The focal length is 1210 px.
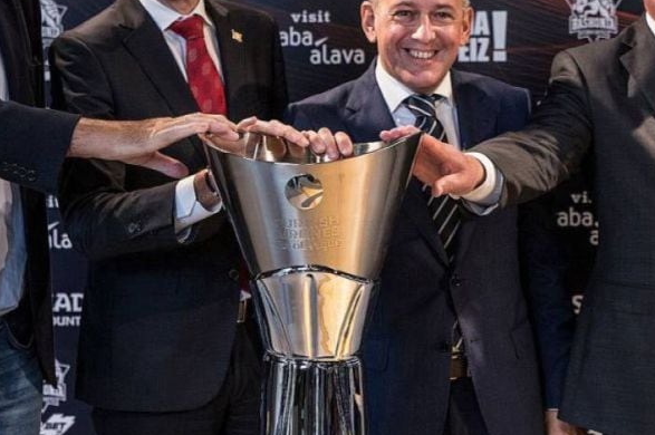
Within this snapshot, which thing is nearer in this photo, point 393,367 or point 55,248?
point 393,367

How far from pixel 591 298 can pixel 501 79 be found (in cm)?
96

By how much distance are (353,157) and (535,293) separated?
1.19 meters

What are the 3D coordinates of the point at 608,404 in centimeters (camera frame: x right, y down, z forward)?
(59, 39, 256)

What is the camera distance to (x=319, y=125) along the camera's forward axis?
105 inches

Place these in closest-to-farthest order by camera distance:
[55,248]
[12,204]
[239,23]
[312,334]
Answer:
[312,334] < [12,204] < [239,23] < [55,248]

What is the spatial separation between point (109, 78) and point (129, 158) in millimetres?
631

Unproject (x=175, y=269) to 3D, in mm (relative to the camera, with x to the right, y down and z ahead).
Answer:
(-317, 108, 2537)

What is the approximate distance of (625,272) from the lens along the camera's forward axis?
2567mm

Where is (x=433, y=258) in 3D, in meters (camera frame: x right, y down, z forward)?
(0.22, 0.09, 2.58)

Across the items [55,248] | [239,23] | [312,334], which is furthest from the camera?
[55,248]

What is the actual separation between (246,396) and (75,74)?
776 millimetres

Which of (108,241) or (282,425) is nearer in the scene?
(282,425)

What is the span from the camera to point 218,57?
8.89ft

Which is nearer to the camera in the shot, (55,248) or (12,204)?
(12,204)

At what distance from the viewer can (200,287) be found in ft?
8.31

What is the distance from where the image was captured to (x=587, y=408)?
258 cm

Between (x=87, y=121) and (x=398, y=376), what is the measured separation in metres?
0.91

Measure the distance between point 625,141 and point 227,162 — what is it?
47.1 inches

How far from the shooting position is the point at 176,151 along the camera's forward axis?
254cm

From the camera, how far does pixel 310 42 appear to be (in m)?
3.40

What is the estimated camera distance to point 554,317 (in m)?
2.70

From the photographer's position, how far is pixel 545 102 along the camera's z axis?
2730mm
